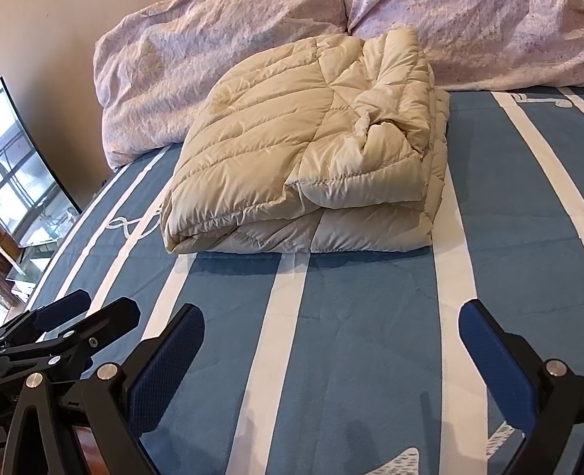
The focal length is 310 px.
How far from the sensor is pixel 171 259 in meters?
0.329

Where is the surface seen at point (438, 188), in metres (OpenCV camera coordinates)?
(0.122, -0.040, 0.232)

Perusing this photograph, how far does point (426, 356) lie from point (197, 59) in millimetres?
586

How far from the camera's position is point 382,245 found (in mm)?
223

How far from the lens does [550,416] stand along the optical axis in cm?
4.1

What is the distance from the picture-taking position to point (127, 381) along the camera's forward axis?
2.79 inches

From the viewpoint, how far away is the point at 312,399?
0.177 meters

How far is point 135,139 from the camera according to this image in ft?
1.956

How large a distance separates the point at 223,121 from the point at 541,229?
0.310 metres

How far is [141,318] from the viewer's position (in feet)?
0.921

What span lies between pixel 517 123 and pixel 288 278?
12.97 inches

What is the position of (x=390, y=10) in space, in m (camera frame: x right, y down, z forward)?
(0.142, -0.349, 0.359)

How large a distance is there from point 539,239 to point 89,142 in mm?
1185

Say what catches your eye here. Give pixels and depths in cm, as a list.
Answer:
- jacket [308,156]: 21.3 cm

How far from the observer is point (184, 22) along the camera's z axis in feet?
1.473

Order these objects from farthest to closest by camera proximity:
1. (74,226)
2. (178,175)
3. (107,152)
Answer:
(107,152), (74,226), (178,175)

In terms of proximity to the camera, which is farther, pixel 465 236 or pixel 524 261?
pixel 465 236

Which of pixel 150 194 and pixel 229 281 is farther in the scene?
pixel 150 194
